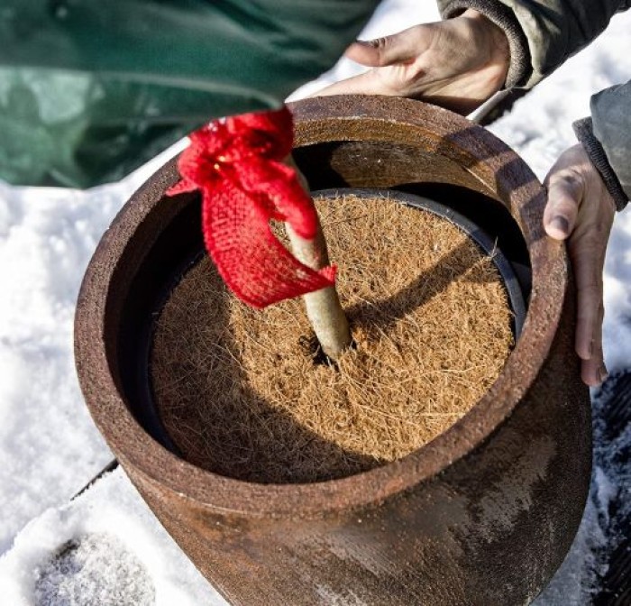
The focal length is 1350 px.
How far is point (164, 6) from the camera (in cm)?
73.6
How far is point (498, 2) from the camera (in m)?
1.170
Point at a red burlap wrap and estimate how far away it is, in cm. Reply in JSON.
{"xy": [251, 205], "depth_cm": 91.9}
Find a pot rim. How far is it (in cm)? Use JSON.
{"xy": [388, 474], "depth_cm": 96.2}
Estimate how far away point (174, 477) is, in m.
0.995
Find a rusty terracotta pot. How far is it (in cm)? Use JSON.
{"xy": [415, 500], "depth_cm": 96.7}
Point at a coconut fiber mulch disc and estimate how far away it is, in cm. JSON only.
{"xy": [369, 390], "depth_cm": 110.2}
